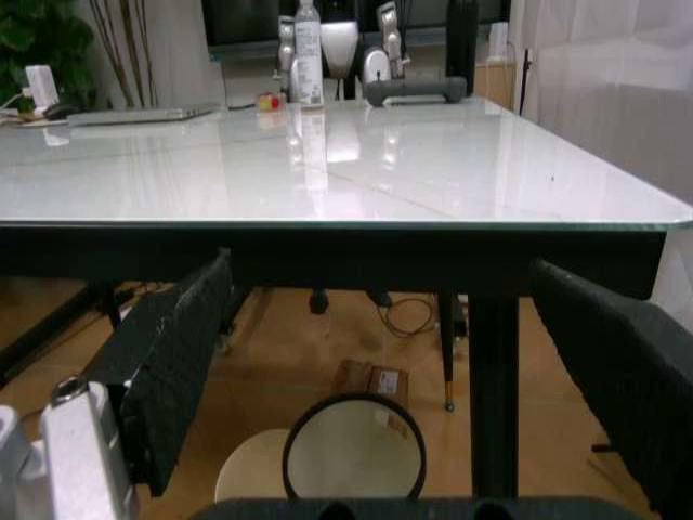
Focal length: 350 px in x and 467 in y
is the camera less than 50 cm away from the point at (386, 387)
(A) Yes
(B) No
B
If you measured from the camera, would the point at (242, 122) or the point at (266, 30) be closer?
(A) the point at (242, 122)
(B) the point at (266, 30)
A
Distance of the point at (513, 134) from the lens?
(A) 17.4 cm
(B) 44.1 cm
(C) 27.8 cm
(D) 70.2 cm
B
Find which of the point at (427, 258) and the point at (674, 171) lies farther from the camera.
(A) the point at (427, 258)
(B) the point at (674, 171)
B
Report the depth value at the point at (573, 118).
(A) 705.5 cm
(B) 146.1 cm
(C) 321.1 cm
B
